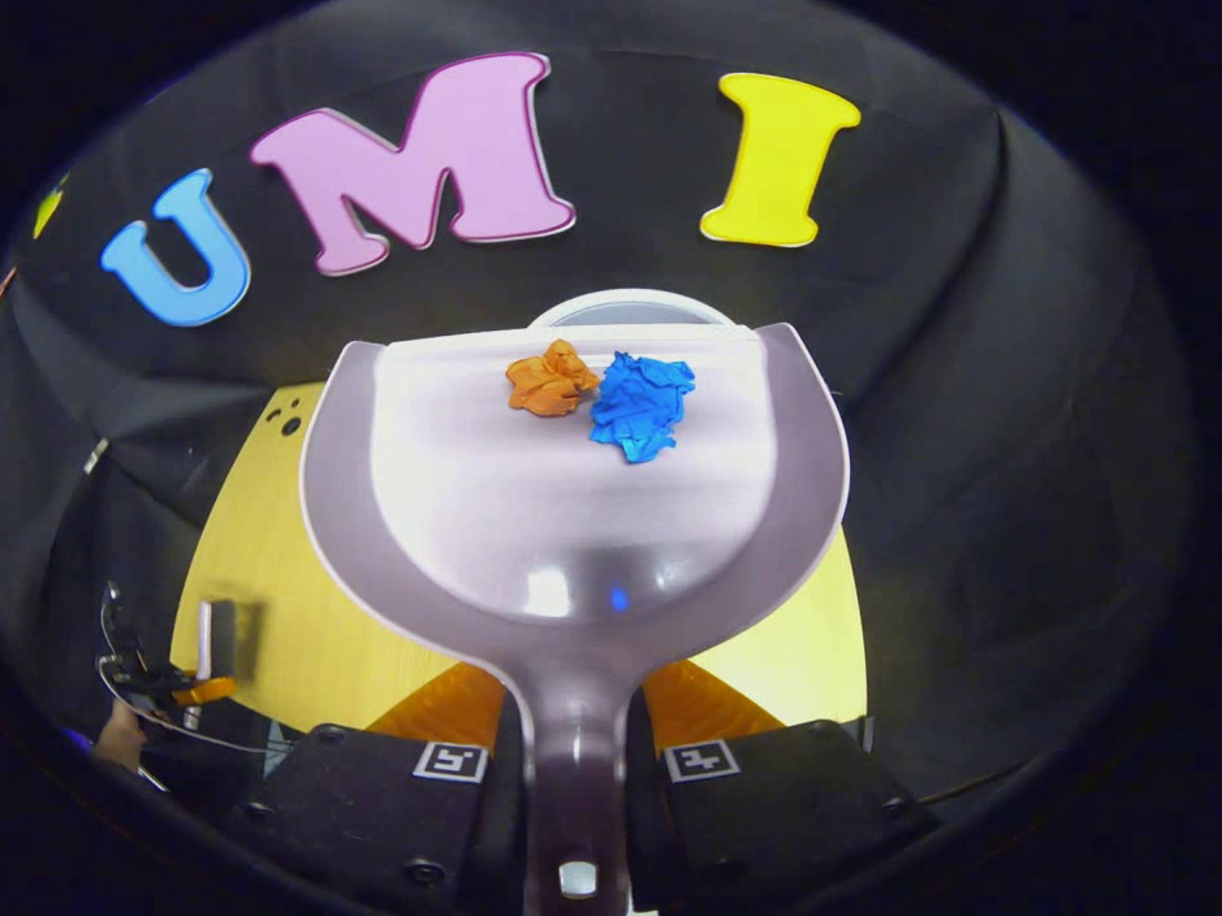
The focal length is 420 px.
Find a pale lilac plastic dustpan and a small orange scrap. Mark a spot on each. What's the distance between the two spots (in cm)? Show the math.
Pale lilac plastic dustpan: at (566, 564), depth: about 14.6 cm
Small orange scrap: at (549, 379), depth: about 16.5 cm
Difference in the image plane: about 8.0 cm
Depth difference = 16.5 - 14.6 = 1.9 cm
Distance = sqrt(difference in the image plane^2 + depth difference^2) = sqrt(8.0^2 + 1.9^2) = 8.2 cm
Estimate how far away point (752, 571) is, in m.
0.128
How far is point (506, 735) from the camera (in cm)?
7.7
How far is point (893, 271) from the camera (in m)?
0.328
